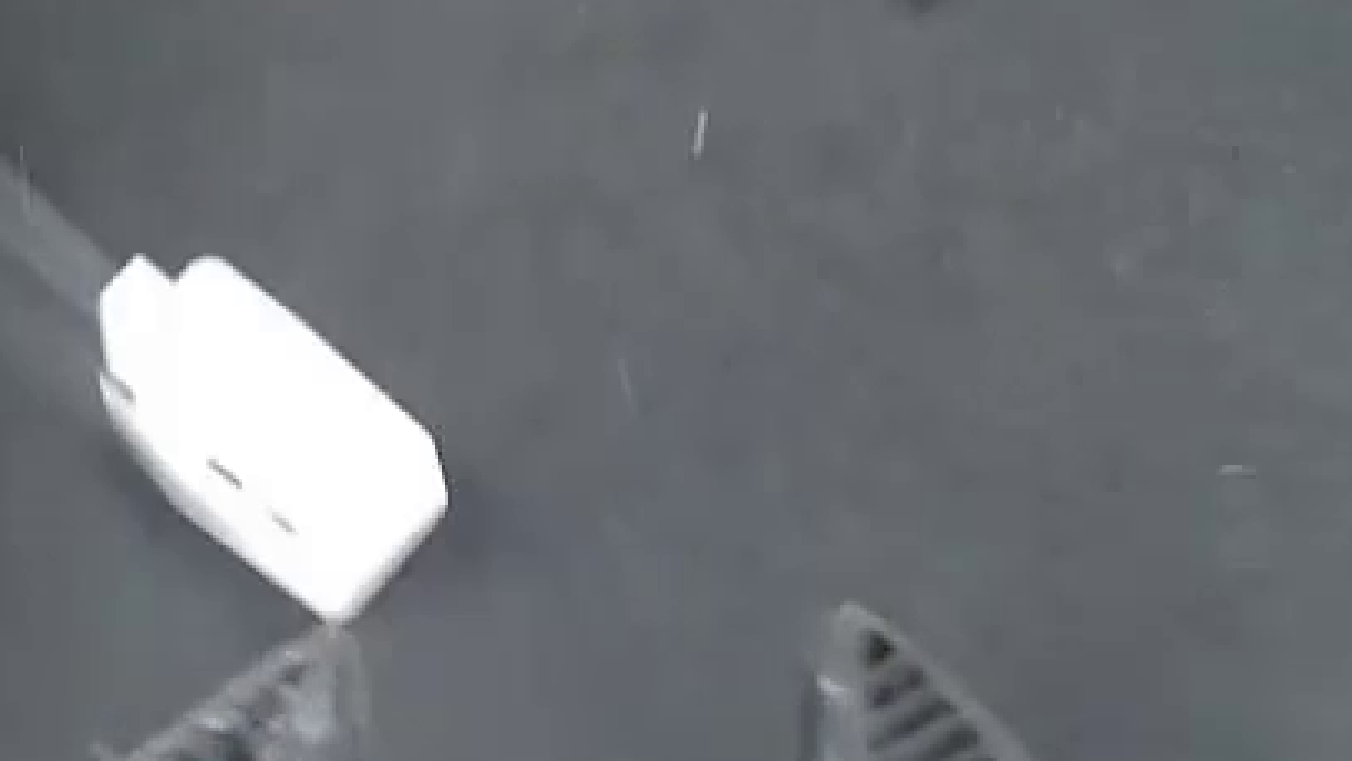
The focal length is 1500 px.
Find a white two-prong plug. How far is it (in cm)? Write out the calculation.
Location: (274, 480)
Opposite edges: (100, 291), (404, 559)
Span in pixels = √((404 − 100)² + (559 − 291)²) = 405 px
Actual span ≈ 6.3 cm
Distance = focal length × actual span ÷ span in pixels = 1500 × 6.3 ÷ 405 = 23.3 cm
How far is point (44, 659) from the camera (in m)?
0.243
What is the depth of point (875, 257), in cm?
26.8
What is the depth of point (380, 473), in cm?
23.3
